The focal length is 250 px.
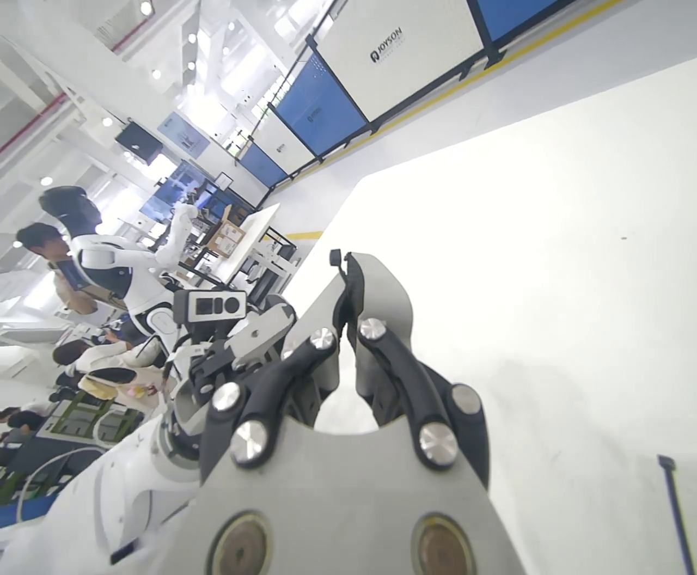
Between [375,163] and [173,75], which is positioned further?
[173,75]

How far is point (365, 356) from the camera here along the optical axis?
0.09 meters

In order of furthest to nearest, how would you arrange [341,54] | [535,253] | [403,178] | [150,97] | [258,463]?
[150,97] > [341,54] > [403,178] > [535,253] > [258,463]

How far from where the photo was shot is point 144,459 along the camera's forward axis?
0.658ft

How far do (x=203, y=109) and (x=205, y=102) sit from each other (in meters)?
0.16

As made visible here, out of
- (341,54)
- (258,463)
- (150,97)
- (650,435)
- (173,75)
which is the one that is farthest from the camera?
(173,75)

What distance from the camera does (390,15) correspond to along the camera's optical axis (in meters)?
2.00

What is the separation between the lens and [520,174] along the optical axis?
12.79 inches

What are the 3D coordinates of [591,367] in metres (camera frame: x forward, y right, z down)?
(0.179, 0.167, 0.072)

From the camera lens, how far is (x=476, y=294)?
0.27m

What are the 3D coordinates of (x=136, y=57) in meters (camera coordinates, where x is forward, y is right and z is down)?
(3.309, -3.116, -2.916)

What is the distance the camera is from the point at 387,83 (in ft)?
7.98

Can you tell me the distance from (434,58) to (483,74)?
47.2cm

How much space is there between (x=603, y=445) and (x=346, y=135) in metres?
3.59

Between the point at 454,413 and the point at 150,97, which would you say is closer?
the point at 454,413

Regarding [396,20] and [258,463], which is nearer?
[258,463]

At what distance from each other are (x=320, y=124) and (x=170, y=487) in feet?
12.04

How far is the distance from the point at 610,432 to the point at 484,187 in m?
0.30

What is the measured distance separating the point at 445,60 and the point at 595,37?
3.529ft

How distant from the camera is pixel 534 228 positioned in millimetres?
269

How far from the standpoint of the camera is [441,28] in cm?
193.7

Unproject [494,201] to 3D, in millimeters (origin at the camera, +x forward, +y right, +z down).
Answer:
(330, 178, -94)

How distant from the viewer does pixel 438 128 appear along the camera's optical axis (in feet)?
6.47
